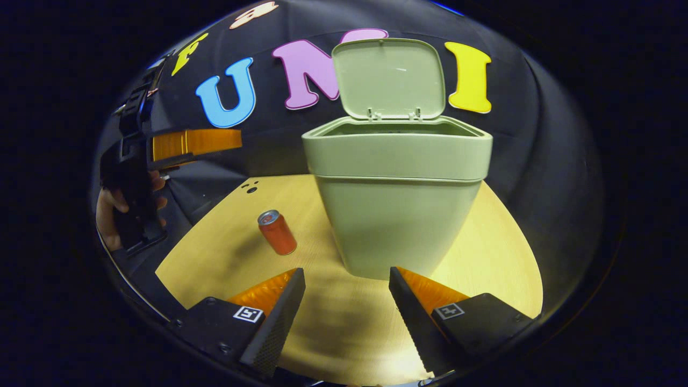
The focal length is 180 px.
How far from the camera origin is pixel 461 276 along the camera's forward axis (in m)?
0.240

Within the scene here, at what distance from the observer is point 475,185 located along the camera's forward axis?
0.130 m

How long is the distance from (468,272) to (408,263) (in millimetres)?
156

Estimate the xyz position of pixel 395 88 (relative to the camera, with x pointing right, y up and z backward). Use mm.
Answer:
(89, 220, -232)

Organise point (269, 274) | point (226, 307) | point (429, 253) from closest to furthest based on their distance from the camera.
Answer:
point (226, 307) → point (429, 253) → point (269, 274)

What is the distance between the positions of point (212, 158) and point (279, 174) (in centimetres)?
42.6

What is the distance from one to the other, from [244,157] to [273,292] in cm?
78.0

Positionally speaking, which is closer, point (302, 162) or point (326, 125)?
point (326, 125)

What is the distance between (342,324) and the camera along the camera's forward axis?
212 millimetres

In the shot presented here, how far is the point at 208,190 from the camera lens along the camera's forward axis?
79.2cm

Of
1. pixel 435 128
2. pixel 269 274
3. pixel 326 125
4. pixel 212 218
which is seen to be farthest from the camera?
pixel 212 218

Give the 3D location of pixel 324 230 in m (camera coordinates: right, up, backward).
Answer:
(-0.051, -0.090, -0.439)

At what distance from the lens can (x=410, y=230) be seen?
0.183m

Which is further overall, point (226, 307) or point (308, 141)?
point (308, 141)

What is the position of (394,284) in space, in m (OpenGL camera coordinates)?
(0.041, -0.077, -0.120)

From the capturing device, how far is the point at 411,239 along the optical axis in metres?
0.193

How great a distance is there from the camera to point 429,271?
9.42 inches

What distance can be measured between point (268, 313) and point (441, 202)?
173 mm

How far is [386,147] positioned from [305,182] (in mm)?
604

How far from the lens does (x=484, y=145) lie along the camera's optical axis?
4.13 inches

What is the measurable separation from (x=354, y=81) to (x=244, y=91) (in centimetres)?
44.8

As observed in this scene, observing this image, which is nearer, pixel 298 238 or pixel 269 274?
pixel 269 274

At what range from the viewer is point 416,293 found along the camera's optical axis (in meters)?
0.092
